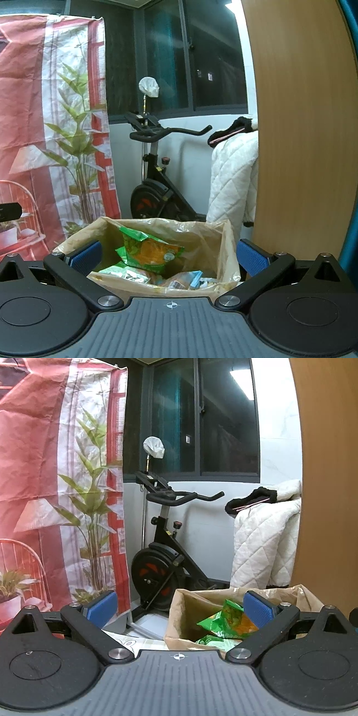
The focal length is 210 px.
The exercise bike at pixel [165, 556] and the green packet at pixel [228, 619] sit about 0.964 m from each other.
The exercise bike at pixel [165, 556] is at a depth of 1.311 m.
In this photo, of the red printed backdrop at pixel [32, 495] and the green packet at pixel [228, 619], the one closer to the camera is the green packet.
